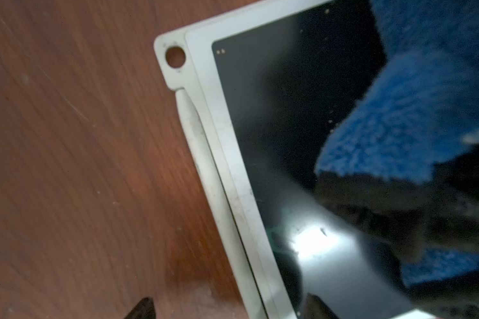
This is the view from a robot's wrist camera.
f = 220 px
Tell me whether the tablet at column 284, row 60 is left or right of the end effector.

Right

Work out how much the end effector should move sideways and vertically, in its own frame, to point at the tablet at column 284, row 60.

2.2 centimeters right, 8.9 centimeters up

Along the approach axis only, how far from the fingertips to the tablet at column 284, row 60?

Approx. 4.0 centimeters

